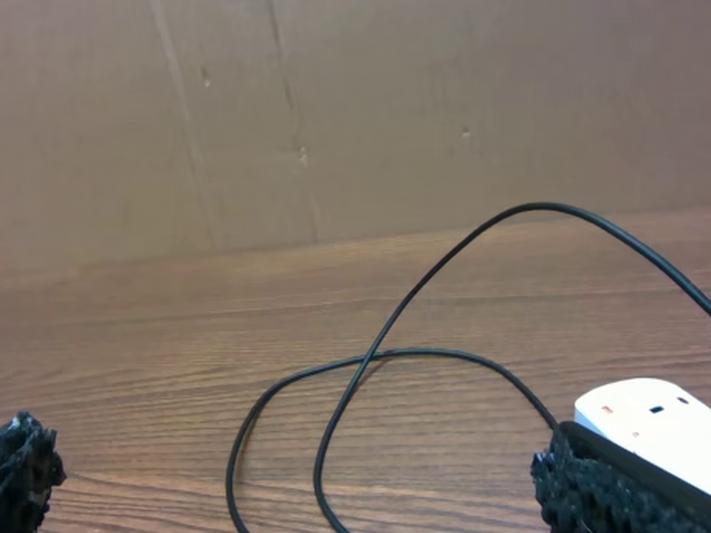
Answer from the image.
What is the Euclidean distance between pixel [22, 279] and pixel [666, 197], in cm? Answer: Around 86.7cm, point to point.
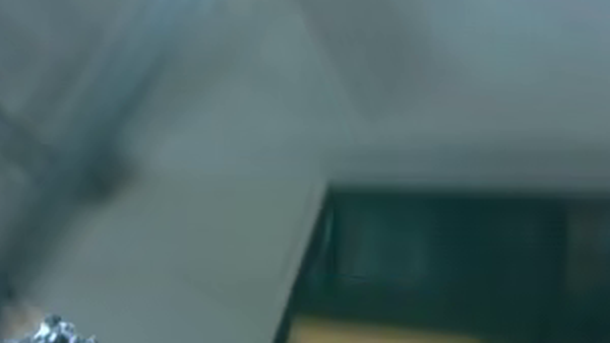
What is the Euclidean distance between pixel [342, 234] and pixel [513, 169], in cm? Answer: Around 107.3cm, point to point.
